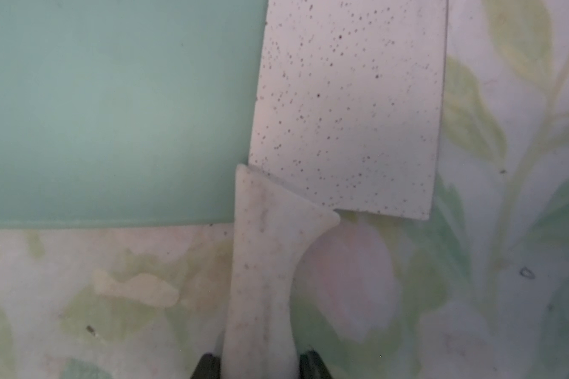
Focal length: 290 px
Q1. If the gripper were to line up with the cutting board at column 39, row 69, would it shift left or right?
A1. Confirmed: left.

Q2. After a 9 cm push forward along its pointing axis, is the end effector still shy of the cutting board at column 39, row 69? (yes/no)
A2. No.

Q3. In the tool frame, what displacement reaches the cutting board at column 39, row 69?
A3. Move the gripper 7.2 cm left, 8.0 cm up and 4.3 cm forward.

